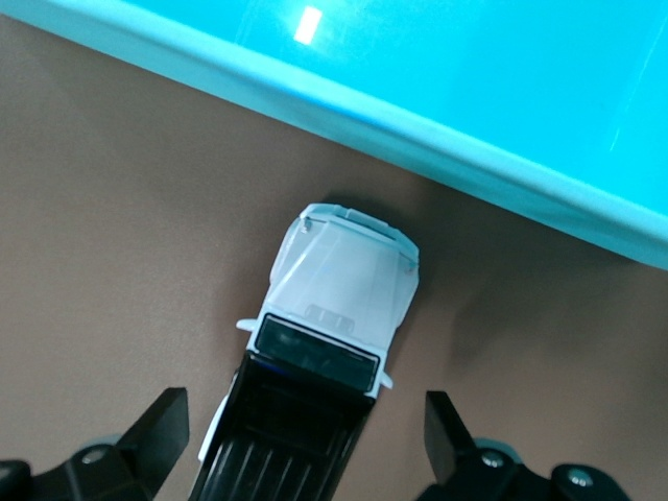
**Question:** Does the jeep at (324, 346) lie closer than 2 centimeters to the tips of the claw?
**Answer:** No

